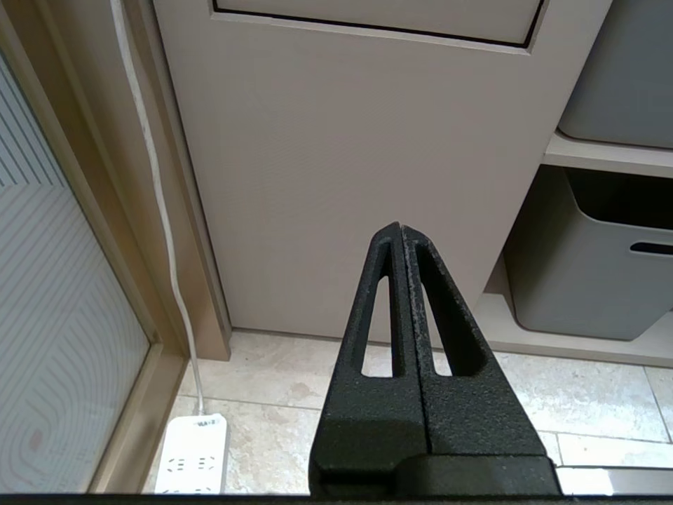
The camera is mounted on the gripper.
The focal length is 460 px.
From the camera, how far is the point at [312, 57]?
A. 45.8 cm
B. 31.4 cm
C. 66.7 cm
A.
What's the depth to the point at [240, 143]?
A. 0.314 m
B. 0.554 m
B.
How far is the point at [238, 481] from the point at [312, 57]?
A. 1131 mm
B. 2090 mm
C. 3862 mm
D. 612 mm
D.
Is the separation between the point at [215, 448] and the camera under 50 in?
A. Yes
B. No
A.
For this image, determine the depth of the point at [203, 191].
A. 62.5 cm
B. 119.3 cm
A.
